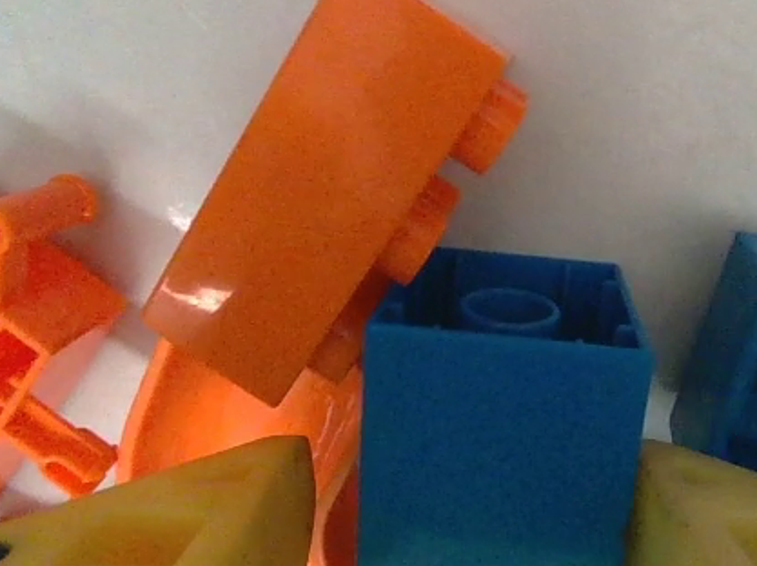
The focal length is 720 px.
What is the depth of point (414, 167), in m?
0.075
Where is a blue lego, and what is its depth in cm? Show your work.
Position in the image: (509, 361)
Edge pixels: (364, 428), (635, 458)
Apparent span = sqrt((635 - 364)^2 + (458 - 428)^2) = 273 px
Physical span: about 3.0 cm
Distance from the camera = focal length * physical span / apparent span = 720 * 3.0 / 273 = 7.9 cm
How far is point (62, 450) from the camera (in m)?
0.100
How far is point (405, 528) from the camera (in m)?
0.083
